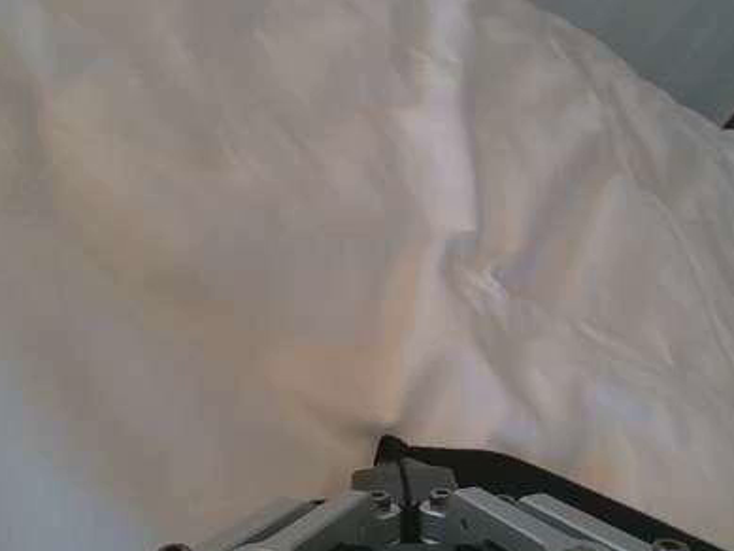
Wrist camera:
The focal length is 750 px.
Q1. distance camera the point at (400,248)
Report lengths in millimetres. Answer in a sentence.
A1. Looking through the camera, the point at (400,248) is about 307 mm away.

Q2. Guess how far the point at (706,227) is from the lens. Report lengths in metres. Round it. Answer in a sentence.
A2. The camera sees the point at (706,227) at a depth of 0.65 m.

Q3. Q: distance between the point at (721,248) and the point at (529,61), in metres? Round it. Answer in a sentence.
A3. The real-world distance between the point at (721,248) and the point at (529,61) is approximately 0.26 m.

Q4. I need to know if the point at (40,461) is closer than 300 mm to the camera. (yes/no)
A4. yes

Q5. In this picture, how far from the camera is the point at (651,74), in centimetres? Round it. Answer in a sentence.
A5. The camera sees the point at (651,74) at a depth of 341 cm.

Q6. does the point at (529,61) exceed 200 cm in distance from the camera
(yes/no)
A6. no

